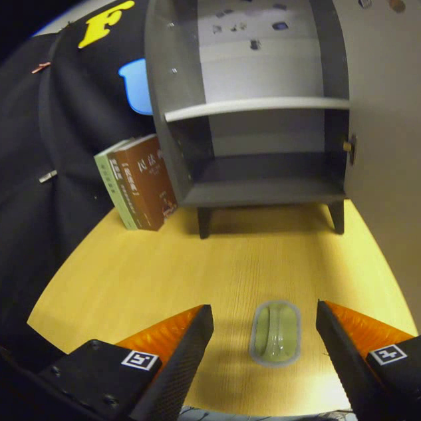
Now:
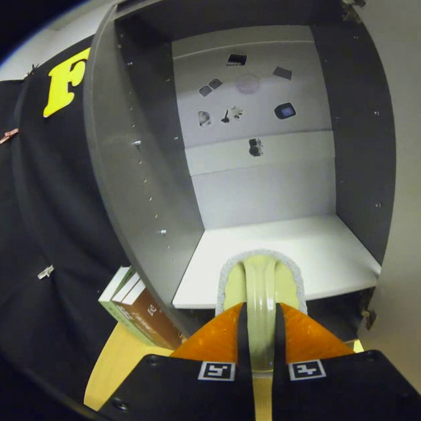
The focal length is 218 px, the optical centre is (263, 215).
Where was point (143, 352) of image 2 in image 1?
[120, 241]
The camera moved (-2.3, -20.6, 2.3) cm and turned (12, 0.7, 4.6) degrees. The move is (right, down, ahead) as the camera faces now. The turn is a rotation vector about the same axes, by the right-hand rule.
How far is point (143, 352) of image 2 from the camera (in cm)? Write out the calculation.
Match in image 1: (120, 241)
Lens distortion: too large to triangulate
Depth ≈ 35.0 cm
